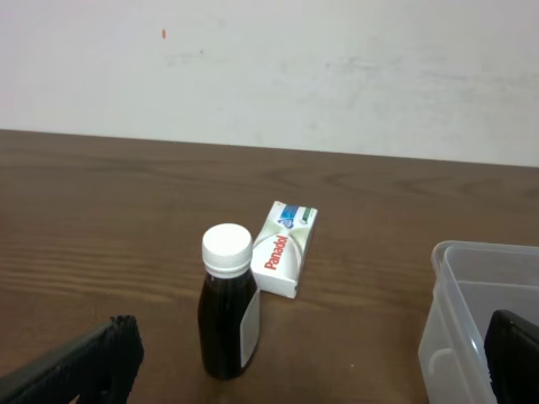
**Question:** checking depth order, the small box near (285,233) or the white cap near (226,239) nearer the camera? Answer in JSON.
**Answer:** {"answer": "white cap"}

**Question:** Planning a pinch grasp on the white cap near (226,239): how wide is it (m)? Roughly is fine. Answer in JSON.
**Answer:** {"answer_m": 0.03}

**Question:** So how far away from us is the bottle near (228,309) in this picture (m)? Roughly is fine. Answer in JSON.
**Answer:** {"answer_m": 0.22}

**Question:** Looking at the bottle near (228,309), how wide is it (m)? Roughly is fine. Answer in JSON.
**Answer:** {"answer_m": 0.04}

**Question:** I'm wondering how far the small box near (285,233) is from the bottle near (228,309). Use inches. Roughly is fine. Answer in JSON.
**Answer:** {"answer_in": 6}

